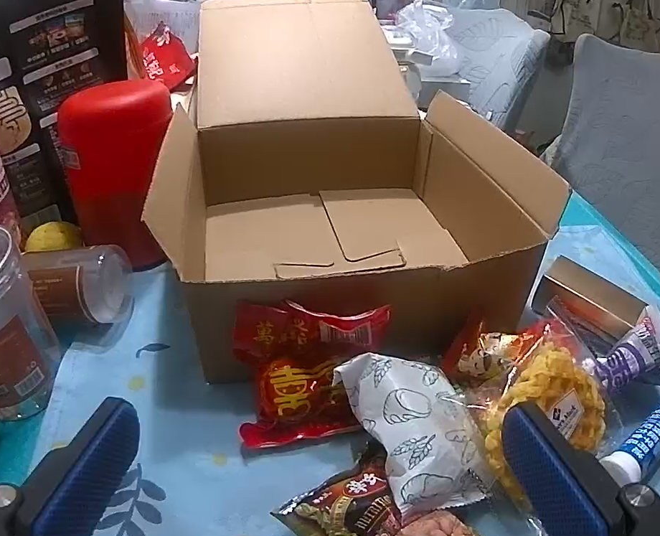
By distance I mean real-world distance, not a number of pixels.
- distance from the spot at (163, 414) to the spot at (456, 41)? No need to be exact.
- 91 centimeters
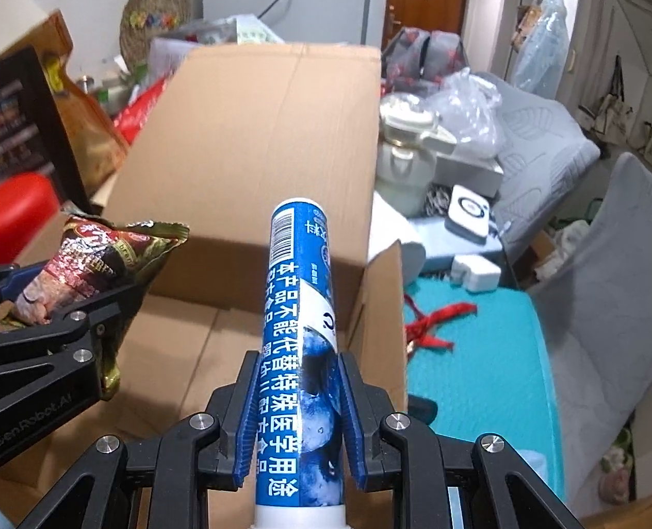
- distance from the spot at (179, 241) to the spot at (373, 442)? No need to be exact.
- 13 centimeters
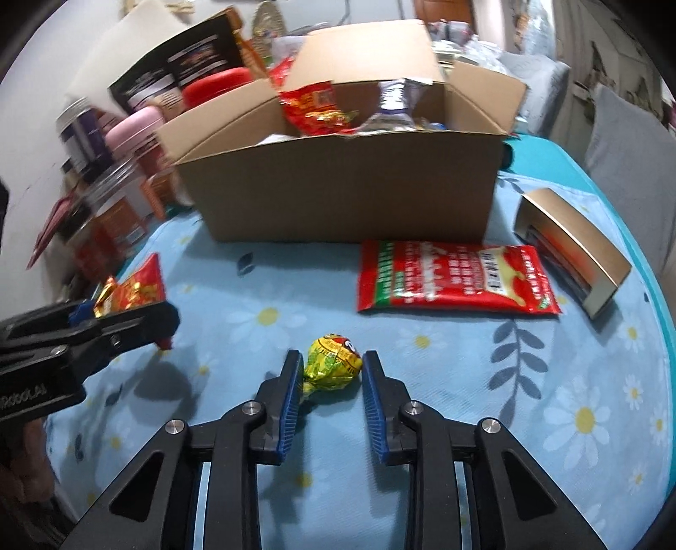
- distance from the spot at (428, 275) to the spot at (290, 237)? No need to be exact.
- 11 centimeters
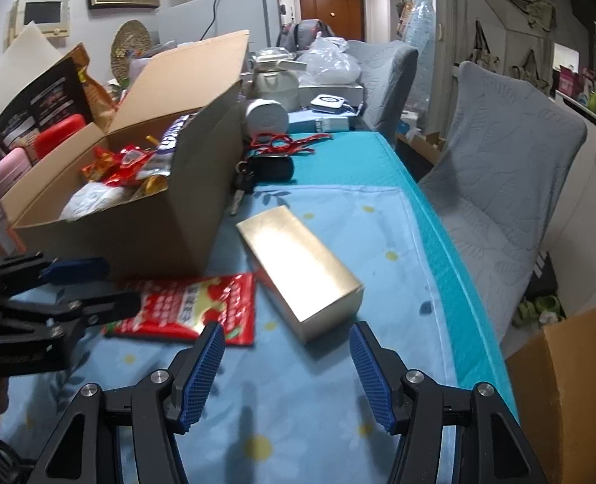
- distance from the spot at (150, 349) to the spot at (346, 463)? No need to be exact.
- 15 centimeters
